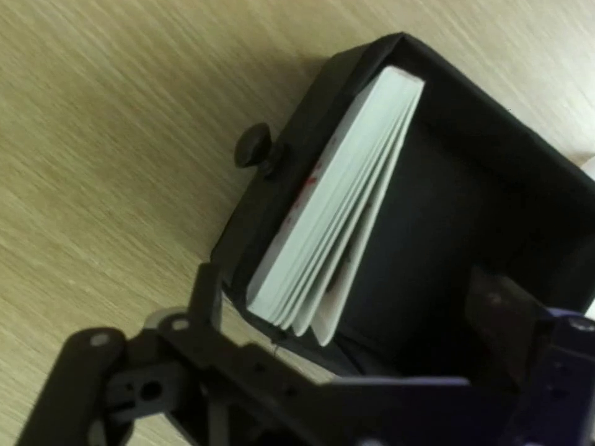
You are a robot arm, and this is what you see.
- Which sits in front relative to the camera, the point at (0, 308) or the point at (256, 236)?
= point at (256, 236)
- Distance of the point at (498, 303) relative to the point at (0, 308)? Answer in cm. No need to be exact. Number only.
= 22
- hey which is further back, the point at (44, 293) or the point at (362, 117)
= point at (44, 293)
